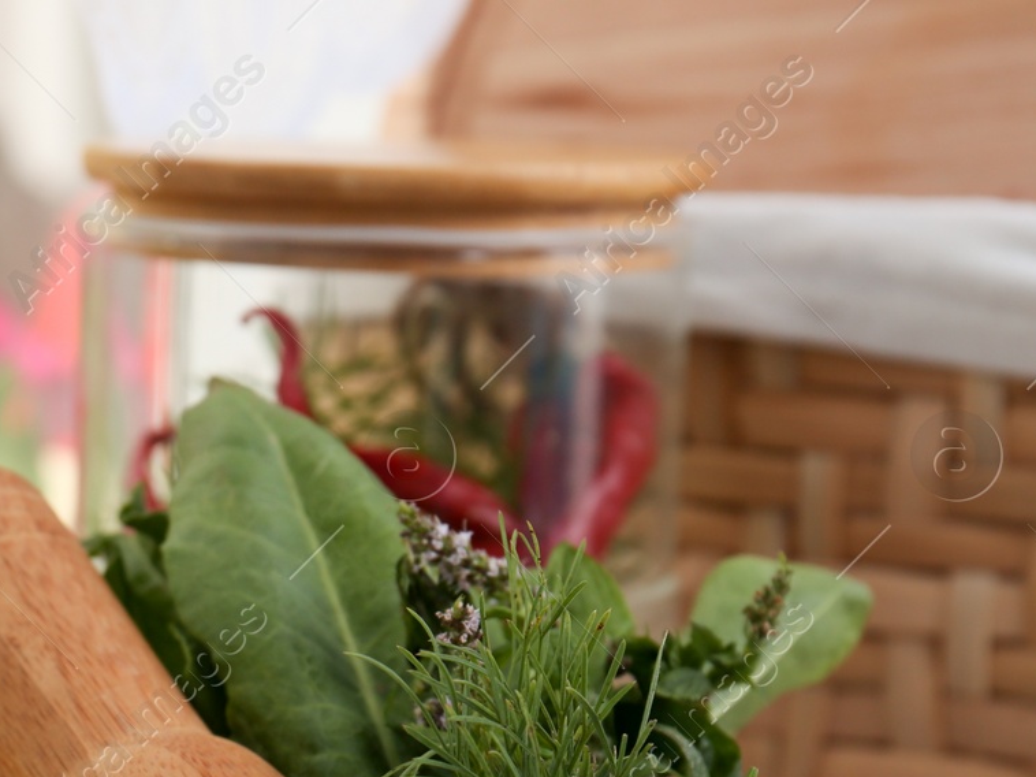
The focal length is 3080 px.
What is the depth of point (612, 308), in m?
0.657
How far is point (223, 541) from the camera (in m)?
0.513
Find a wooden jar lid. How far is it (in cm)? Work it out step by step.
Position in the image: (383, 179)
Opposite edges: (85, 167), (679, 185)
Apparent span = √((679 − 85)² + (185 − 167)²) = 594 px
Real span ≈ 11.8 cm
Depth = focal length × real span / apparent span = 3080 × 11.8 / 594 = 61.2 cm
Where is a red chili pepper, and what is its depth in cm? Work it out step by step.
Position in the image: (614, 456)
Opposite edges: (591, 551), (636, 368)
Apparent span = √((636 − 591)² + (551 − 368)²) = 188 px
Real span ≈ 4.0 cm
Depth = focal length × real span / apparent span = 3080 × 4.0 / 188 = 65.5 cm
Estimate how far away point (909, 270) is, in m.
0.650
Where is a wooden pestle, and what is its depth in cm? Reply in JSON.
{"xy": [93, 729], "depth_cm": 49.5}
